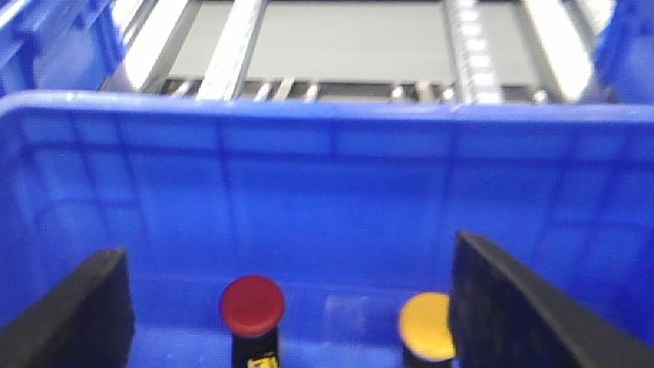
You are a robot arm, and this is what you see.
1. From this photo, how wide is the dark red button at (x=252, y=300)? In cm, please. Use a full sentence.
For the dark red button at (x=252, y=300), the width is 3.7 cm.
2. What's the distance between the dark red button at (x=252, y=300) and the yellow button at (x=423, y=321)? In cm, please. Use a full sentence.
A string stretched from the dark red button at (x=252, y=300) to the yellow button at (x=423, y=321) would measure 9.8 cm.
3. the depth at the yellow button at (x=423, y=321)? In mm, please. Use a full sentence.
Looking through the camera, the yellow button at (x=423, y=321) is about 334 mm away.
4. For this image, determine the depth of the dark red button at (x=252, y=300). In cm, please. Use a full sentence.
The range from the camera to the dark red button at (x=252, y=300) is 35.6 cm.
